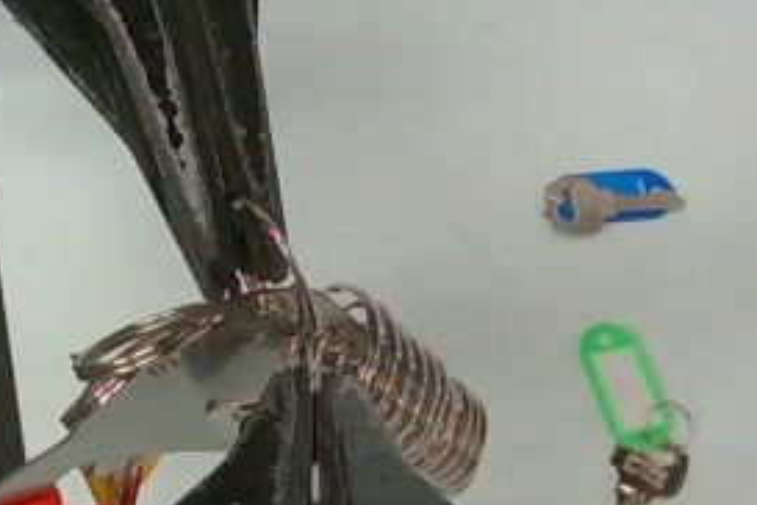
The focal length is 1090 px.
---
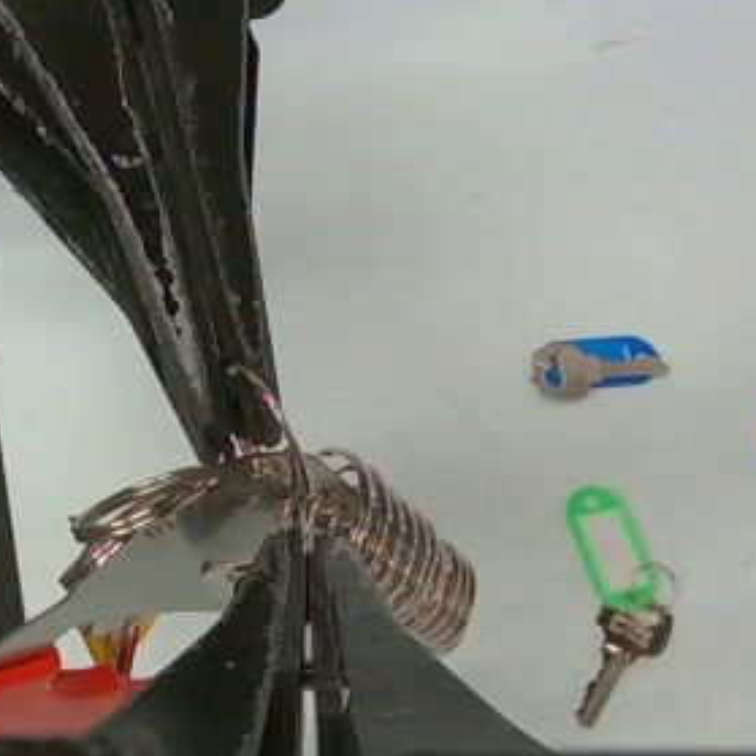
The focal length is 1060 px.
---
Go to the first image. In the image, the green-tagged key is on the right.
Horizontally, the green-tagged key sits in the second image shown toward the right.
